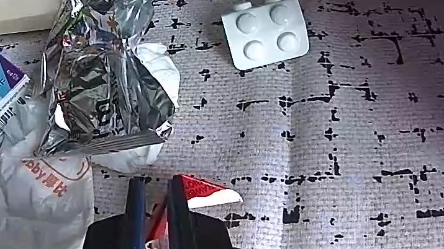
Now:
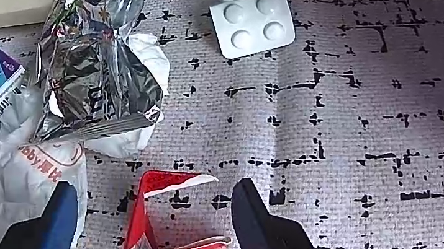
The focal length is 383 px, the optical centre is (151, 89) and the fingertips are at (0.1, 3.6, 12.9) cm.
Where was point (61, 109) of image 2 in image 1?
[67, 122]
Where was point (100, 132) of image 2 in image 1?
[108, 147]
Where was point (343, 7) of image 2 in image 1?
[357, 16]
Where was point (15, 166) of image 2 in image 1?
[19, 180]
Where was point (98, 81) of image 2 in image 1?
[106, 93]
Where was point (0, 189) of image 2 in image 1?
[3, 203]
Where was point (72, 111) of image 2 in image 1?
[78, 124]
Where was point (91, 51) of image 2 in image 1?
[99, 62]
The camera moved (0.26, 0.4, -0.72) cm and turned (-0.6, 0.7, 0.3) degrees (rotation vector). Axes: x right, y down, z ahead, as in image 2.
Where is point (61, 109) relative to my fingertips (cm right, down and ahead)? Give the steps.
Same point in image 1: (67, 122)
Lens distortion: too large to triangulate
Depth by eye ≈ 17.8 cm
Right of the camera = (x - centre x) * depth / focal length = (61 - 151) * 17.8 / 383 = -4.2 cm
Down from the camera = (y - centre y) * depth / focal length = (109 - 89) * 17.8 / 383 = 0.9 cm
Offset = (right, down, depth) - fingertips = (-4.2, 0.9, 17.8) - (0.1, 3.6, 12.9) = (-4.3, -2.7, 4.9) cm
Between the fingers? no
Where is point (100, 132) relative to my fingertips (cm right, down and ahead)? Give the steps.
Same point in image 1: (108, 147)
Lens distortion: small
Without the rotation = (108, 147) rotated by (0.6, -0.7, -0.3) degrees = (104, 143)
Parallax in y = 143 - 132 = 11 px
Pixels from centre = 143 - 89 = 54 px
Depth = (focal length * move down - pixels from centre * move ahead) / parallax = (383 * 0.4 - 54 * (-0.72)) / 11 = (153.2 - (-38.88)) / 11 = 192.08 / 11 = 17.5 cm
Right of the camera = (x - centre x) * depth / focal length = (100 - 151) * 17.5 / 383 = -2.3 cm
Down from the camera = (y - centre y) * depth / focal length = (132 - 89) * 17.5 / 383 = 2.0 cm
Offset = (right, down, depth) - fingertips = (-2.3, 2.0, 17.5) - (0.1, 3.6, 12.9) = (-2.4, -1.6, 4.6) cm
Between the fingers? no
